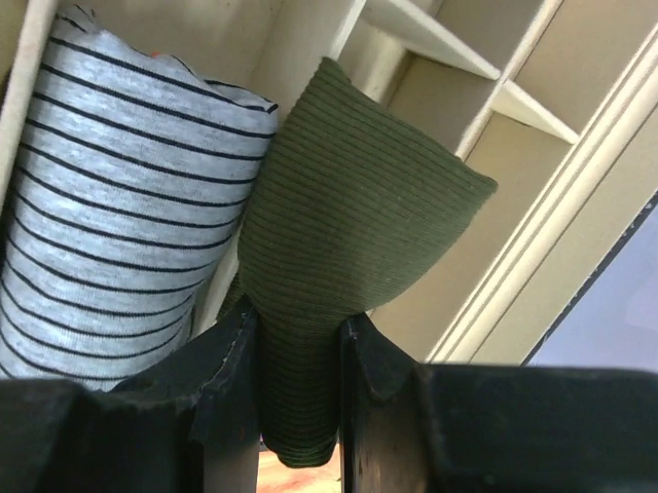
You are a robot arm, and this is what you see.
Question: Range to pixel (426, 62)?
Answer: 16.2 cm

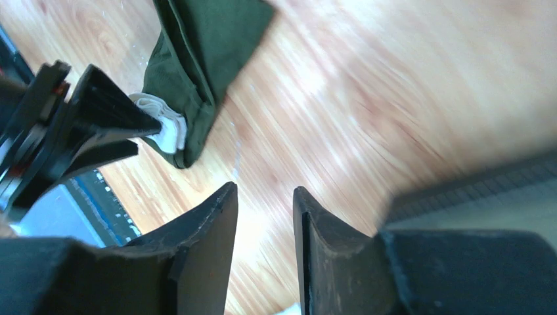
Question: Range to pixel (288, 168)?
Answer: 23.9 cm

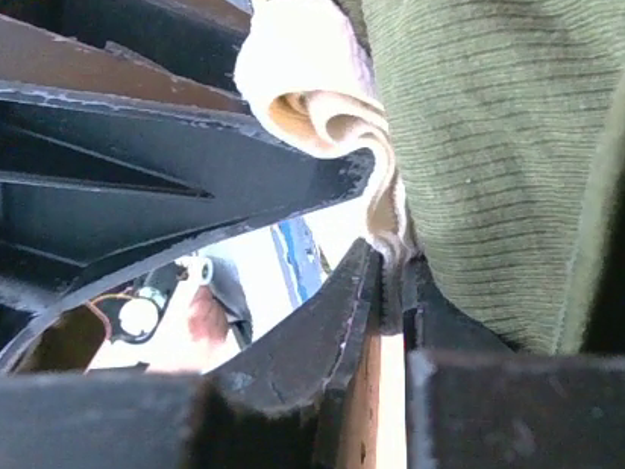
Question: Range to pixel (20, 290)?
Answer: 16.0 cm

